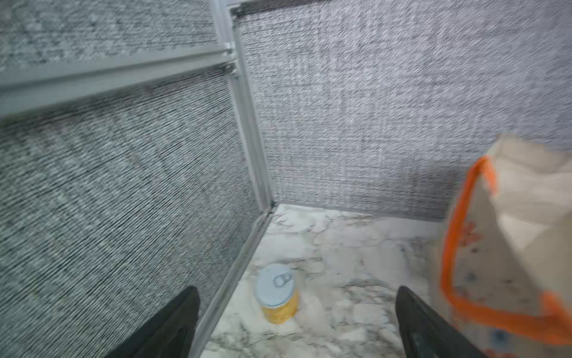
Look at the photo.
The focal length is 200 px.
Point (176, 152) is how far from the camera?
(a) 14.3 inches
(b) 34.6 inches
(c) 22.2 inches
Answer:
(a) 14.3 inches
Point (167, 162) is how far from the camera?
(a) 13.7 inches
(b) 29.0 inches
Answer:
(a) 13.7 inches
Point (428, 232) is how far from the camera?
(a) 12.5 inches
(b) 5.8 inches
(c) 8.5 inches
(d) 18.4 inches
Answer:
(d) 18.4 inches
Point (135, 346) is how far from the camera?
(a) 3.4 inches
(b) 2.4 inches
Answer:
(b) 2.4 inches
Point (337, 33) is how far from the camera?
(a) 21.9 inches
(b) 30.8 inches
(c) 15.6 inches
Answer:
(c) 15.6 inches
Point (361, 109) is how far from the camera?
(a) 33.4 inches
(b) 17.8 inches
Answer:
(b) 17.8 inches
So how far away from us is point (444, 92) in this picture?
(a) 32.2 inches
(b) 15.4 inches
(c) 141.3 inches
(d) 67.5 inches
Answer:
(b) 15.4 inches
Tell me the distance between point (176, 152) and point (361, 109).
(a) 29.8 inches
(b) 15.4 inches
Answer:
(b) 15.4 inches
